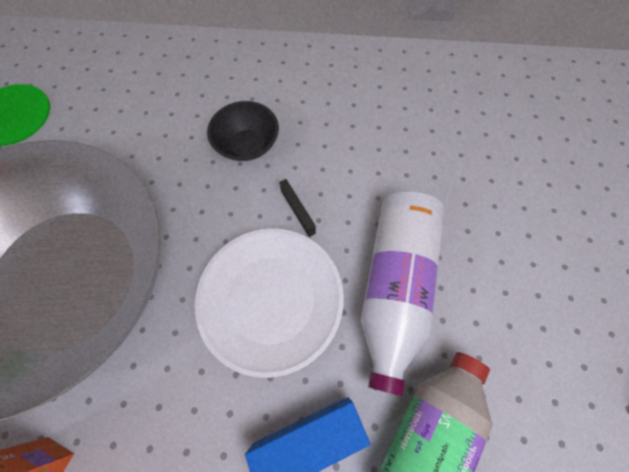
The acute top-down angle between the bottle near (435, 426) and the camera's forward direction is 33 degrees.
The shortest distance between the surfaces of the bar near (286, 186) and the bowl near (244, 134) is 3.8 cm.
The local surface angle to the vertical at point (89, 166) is 37 degrees.
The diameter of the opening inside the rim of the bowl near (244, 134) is 7.6 cm.
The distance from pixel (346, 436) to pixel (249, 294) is 15.9 cm.
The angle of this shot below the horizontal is 69 degrees.
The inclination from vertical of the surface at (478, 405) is 52 degrees.
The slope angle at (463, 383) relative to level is 39 degrees.
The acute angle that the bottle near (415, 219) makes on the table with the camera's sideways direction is 77 degrees.
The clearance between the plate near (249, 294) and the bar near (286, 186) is 0.4 cm.
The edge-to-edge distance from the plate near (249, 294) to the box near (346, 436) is 4.0 cm.
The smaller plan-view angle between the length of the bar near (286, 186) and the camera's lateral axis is 60 degrees.
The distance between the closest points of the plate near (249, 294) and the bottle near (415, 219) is 2.1 cm.
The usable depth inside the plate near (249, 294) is 1.0 cm.
